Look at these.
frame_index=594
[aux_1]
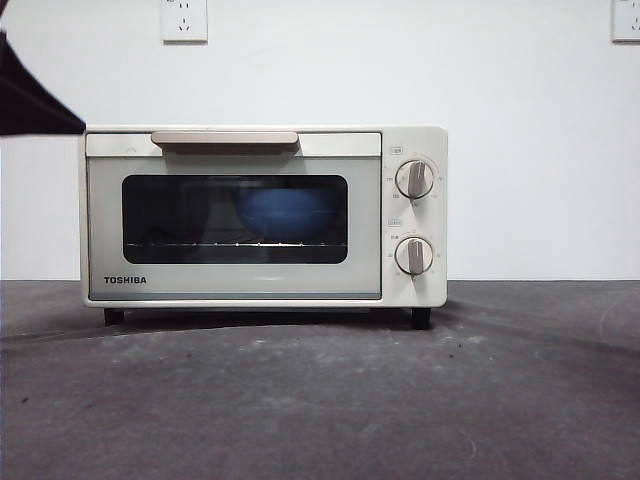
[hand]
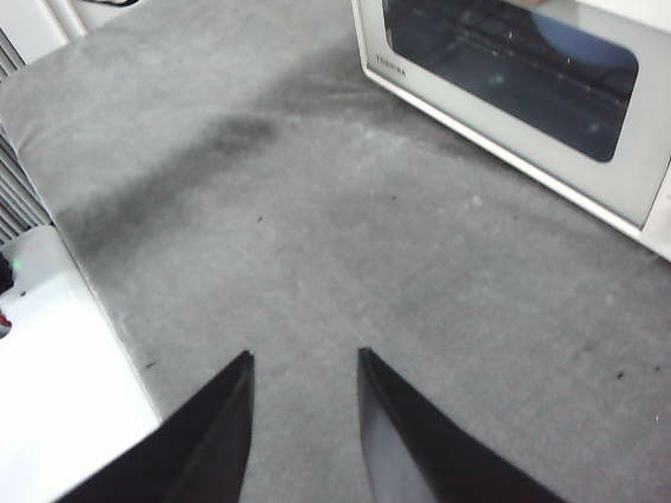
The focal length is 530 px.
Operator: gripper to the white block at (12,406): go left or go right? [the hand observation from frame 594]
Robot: Left.
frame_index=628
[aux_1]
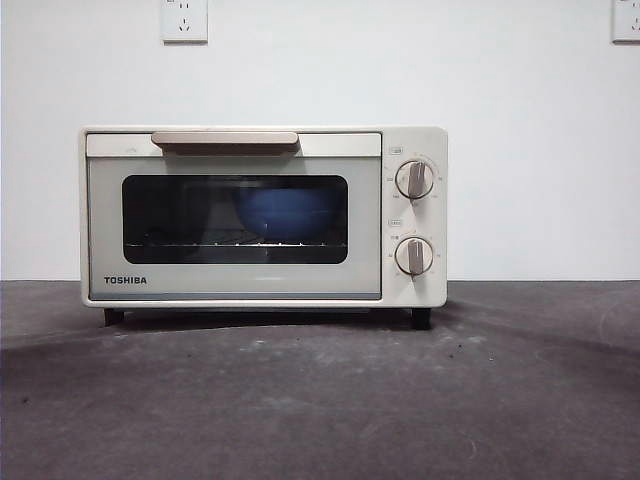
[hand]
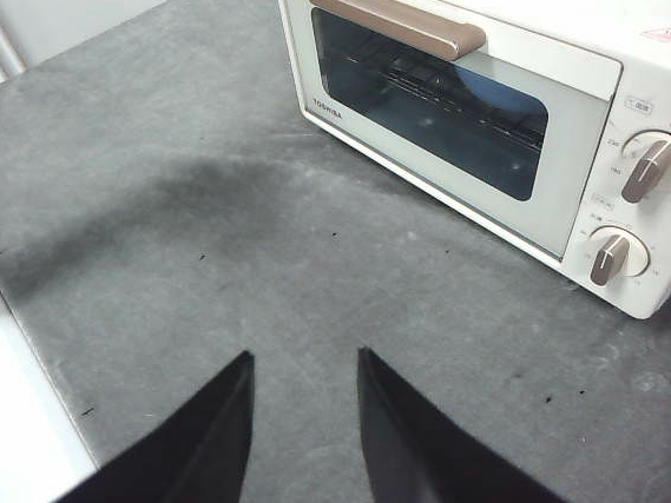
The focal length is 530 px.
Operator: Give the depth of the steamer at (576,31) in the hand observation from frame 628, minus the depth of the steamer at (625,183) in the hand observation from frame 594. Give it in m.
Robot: -0.072 m.
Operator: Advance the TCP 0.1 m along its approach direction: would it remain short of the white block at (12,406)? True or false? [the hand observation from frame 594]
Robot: True.
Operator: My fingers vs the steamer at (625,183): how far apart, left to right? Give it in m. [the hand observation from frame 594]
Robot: 0.208 m right.
